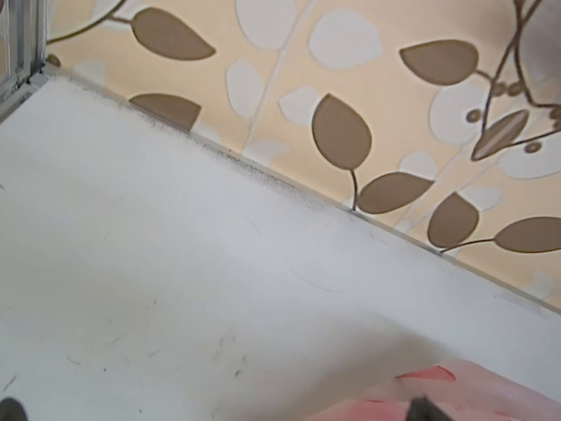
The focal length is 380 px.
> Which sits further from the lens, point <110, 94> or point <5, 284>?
Point <110, 94>
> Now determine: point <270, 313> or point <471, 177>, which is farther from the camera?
Point <471, 177>
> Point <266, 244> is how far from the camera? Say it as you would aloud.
Forty-five centimetres
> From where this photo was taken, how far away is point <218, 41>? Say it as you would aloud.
Forty-six centimetres
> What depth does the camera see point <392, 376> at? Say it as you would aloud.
Forty-three centimetres
